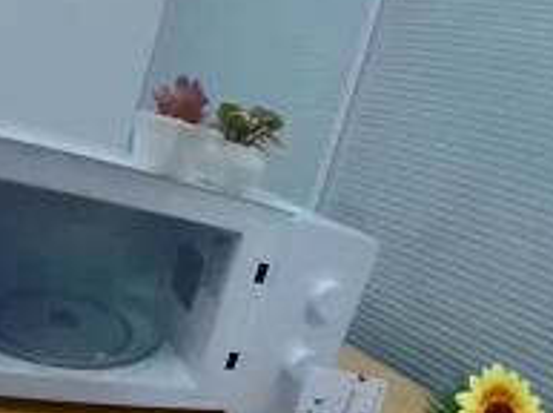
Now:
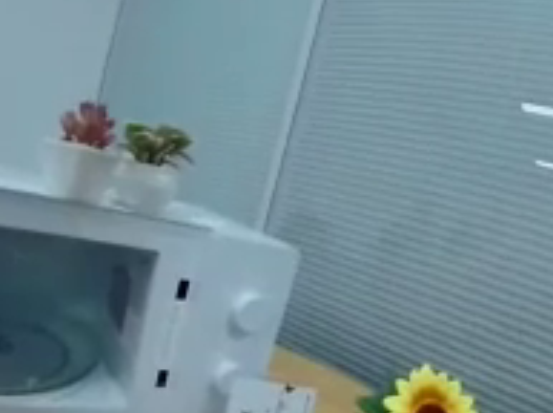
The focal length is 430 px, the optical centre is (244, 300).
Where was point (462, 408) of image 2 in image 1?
[530, 408]
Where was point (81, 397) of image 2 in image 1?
[149, 375]
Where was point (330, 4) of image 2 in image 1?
out of view
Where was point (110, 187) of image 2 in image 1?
[198, 165]
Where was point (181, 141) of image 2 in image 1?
[275, 124]
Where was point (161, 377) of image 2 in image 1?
[231, 359]
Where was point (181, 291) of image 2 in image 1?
[260, 274]
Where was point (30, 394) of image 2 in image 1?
[98, 369]
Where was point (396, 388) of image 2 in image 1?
[468, 385]
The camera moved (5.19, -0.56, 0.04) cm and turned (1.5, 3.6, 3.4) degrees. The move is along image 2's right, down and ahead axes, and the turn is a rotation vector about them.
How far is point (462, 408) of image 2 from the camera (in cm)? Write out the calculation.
In image 1: (530, 408)
Lens distortion: too large to triangulate
Depth ≈ 39.6 cm
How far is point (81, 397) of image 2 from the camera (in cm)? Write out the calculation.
In image 1: (149, 375)
Lens distortion: too large to triangulate
Depth ≈ 44.8 cm
